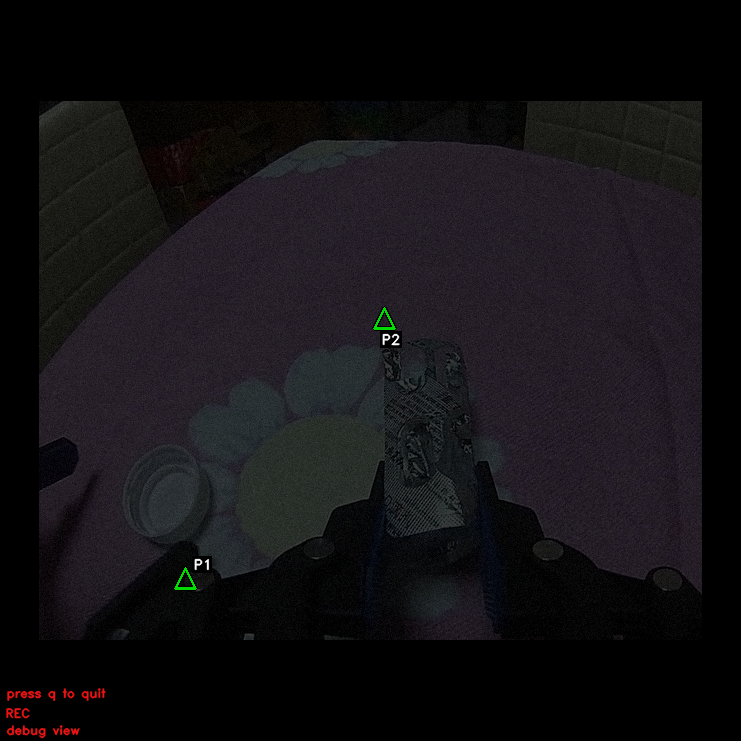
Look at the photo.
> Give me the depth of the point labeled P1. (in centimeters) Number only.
6.9
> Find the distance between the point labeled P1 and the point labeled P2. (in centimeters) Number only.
15.3
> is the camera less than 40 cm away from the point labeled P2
yes
